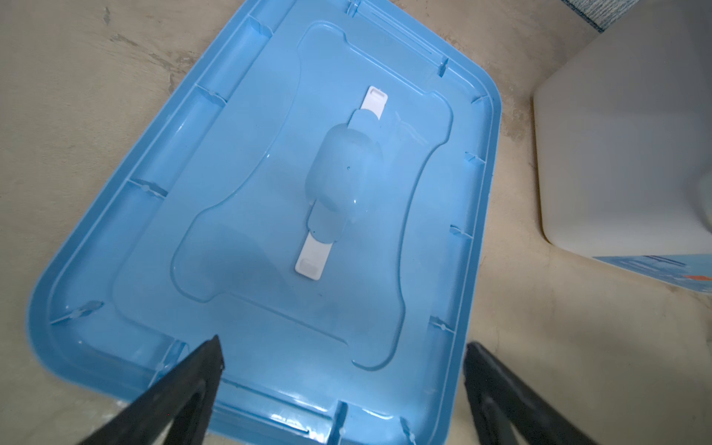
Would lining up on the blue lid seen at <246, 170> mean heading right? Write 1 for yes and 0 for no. 0
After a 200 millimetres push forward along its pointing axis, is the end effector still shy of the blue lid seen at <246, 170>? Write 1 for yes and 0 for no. 0
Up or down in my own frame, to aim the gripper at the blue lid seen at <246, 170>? up
